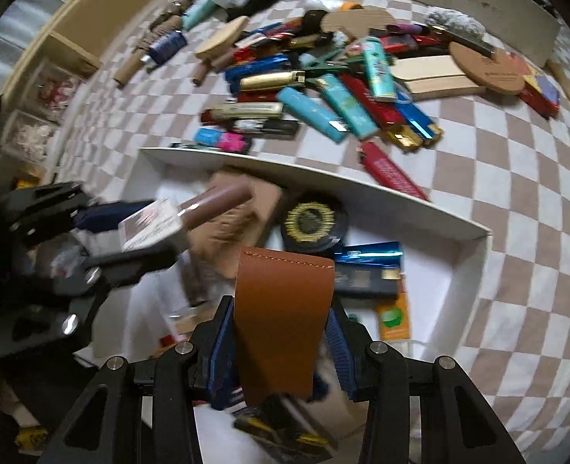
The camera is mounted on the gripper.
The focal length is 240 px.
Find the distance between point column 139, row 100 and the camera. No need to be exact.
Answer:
32 cm
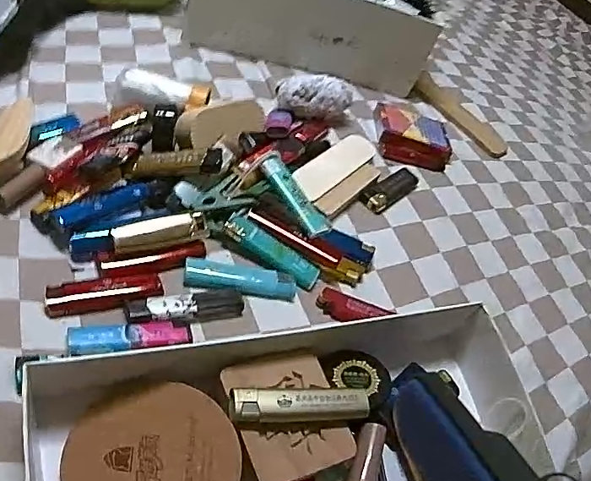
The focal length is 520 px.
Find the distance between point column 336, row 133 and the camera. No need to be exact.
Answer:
54 cm
